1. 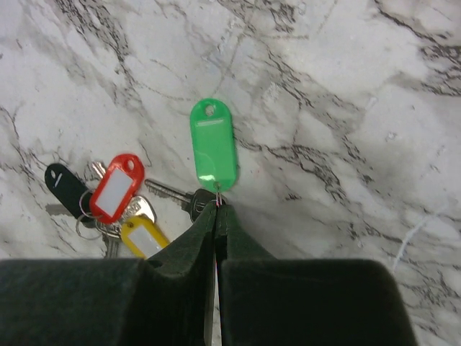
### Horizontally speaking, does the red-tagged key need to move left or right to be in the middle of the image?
right

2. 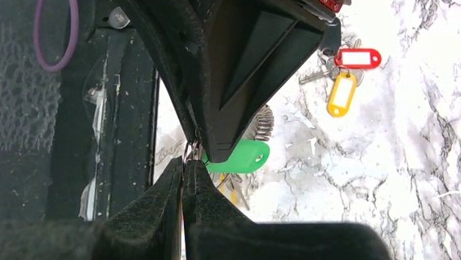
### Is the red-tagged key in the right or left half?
right

